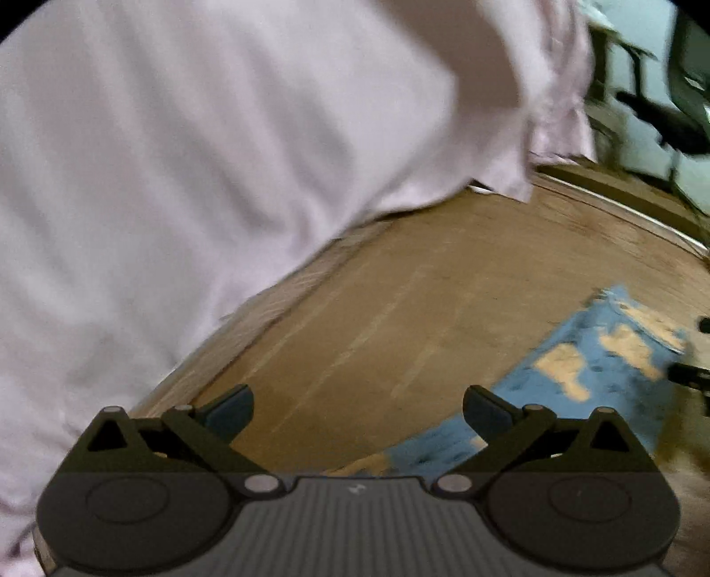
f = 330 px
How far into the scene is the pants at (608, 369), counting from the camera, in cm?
The camera is 25.6 cm from the pants at (608, 369).
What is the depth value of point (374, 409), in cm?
Approximately 27.5 cm.
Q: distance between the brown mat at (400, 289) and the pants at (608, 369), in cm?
It comes to 24.8 cm.
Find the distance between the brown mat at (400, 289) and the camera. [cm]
37.0 cm, roughly.
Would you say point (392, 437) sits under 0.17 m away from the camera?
no
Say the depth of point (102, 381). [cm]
About 25.8 cm from the camera.
